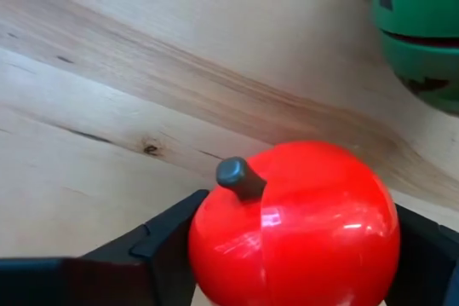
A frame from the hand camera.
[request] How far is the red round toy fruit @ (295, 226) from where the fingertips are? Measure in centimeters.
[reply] 4.7
